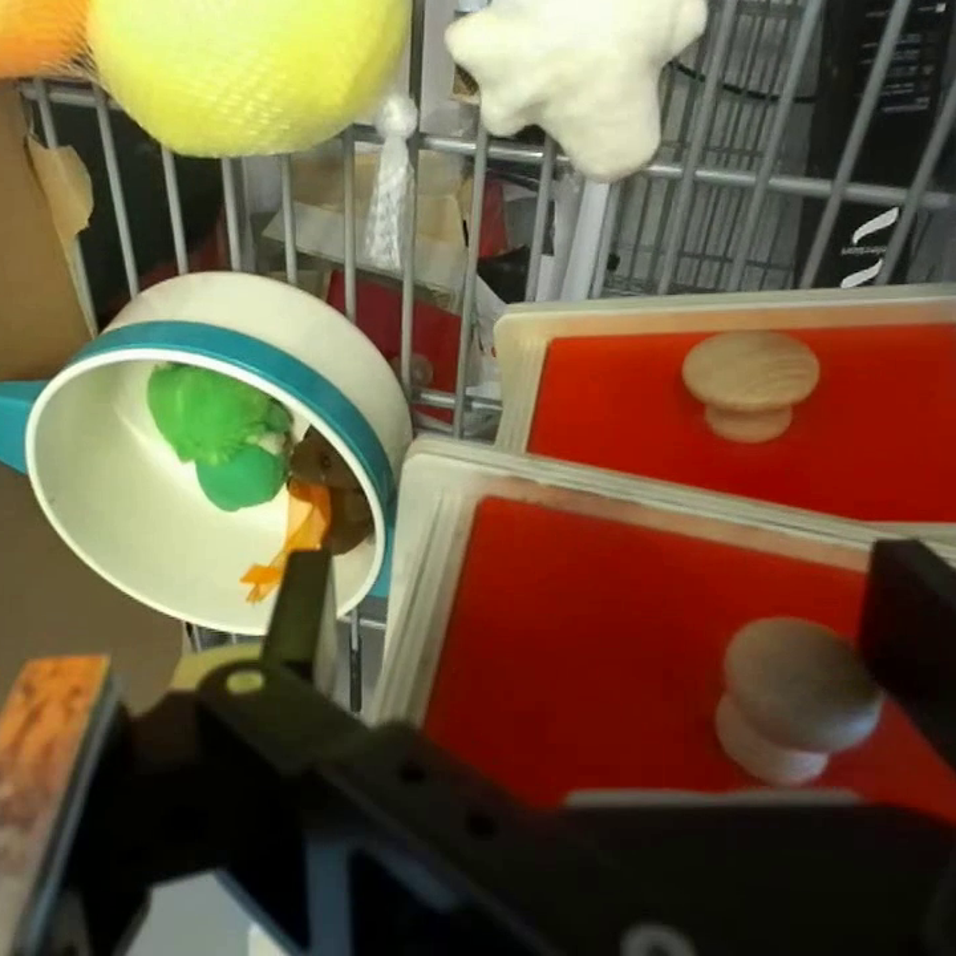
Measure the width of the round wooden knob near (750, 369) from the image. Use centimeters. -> roughly 3.2cm
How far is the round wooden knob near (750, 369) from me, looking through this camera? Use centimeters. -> I'd estimate 25.4cm.
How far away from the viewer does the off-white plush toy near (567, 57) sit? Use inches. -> Roughly 9.2in from the viewpoint.
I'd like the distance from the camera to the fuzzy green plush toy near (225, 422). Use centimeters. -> It's 33.7cm away.
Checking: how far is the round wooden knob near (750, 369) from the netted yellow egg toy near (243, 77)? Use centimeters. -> roughly 14.6cm
